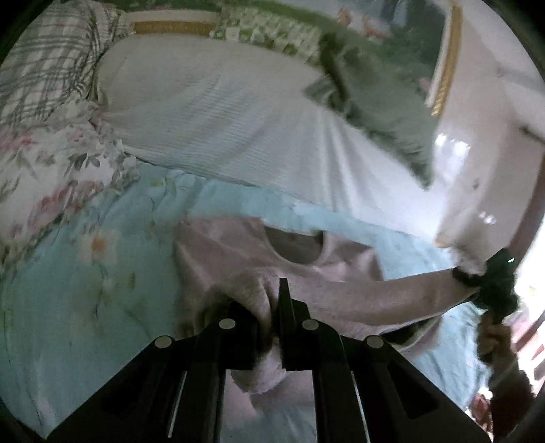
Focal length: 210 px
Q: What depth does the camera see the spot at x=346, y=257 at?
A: 19.6in.
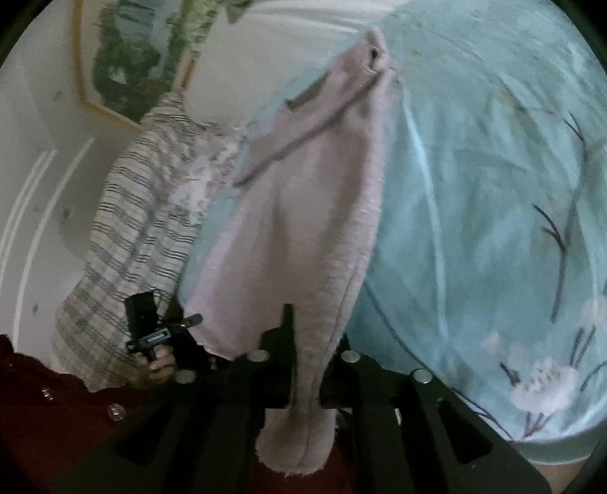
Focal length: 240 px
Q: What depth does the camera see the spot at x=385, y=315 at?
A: 4.1in.
